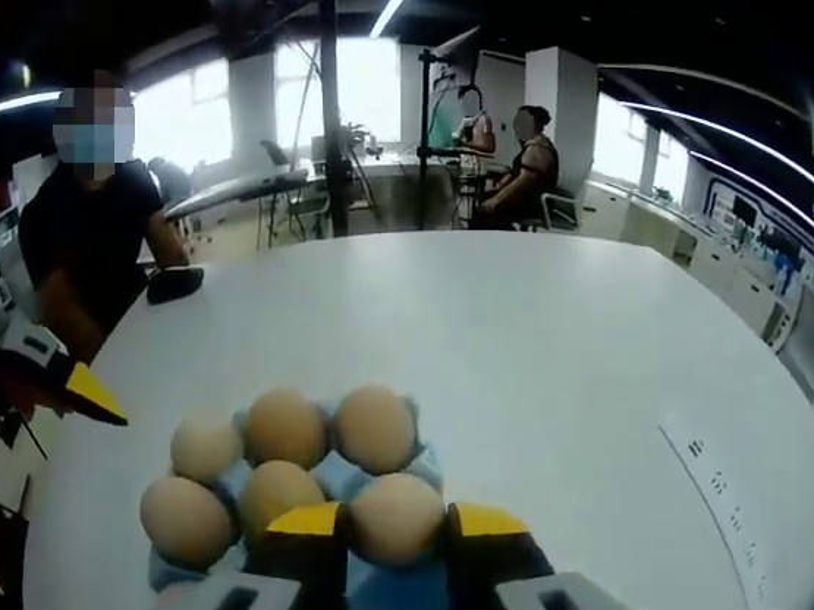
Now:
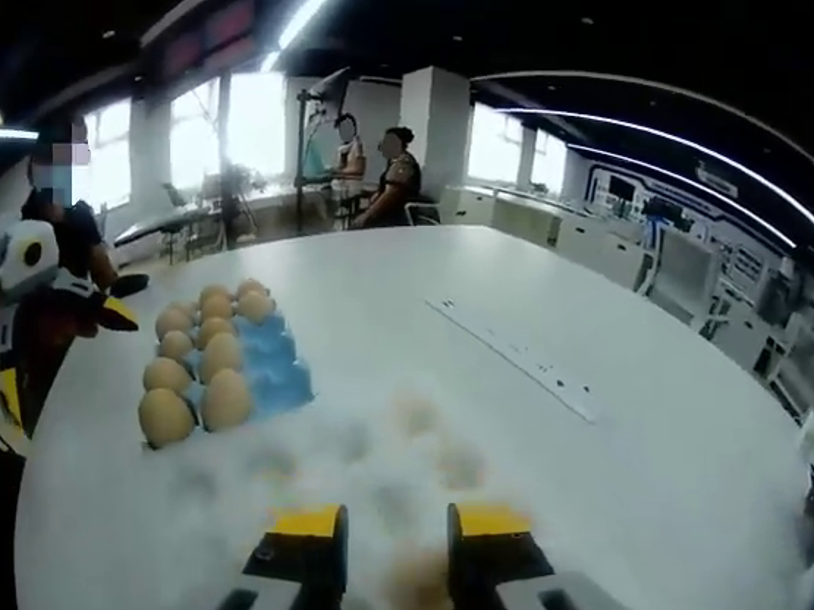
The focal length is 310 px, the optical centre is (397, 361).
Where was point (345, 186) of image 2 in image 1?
[475, 164]
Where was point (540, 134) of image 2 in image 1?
[663, 135]
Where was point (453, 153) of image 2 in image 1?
[582, 144]
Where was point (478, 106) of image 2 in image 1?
[603, 96]
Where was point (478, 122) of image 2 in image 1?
[602, 114]
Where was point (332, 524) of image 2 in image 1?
on the gripper
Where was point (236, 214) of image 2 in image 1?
[347, 181]
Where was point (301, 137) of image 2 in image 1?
[425, 101]
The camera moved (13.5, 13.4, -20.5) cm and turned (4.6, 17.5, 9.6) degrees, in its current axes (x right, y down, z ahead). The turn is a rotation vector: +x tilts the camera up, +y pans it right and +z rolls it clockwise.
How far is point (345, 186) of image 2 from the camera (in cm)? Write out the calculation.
Match in image 1: (475, 164)
Lens distortion: too large to triangulate
Depth ≈ 202.3 cm
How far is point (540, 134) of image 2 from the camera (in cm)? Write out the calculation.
Match in image 1: (663, 135)
Lens distortion: too large to triangulate
Depth ≈ 447.7 cm
